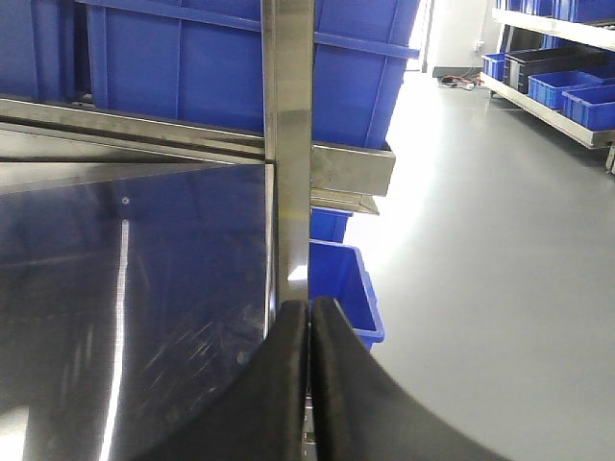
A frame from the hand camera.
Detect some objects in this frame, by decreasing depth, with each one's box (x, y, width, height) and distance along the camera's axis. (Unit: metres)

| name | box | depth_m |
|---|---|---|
| blue plastic bin | [529, 71, 74, 39] | 3.275 |
| blue plastic bin | [563, 85, 52, 46] | 2.780 |
| blue plastic bin | [308, 240, 77, 110] | 1.267 |
| blue plastic bin | [81, 0, 337, 148] | 0.675 |
| blue plastic bin | [0, 0, 74, 101] | 0.658 |
| metal shelving rack | [0, 0, 395, 314] | 0.649 |

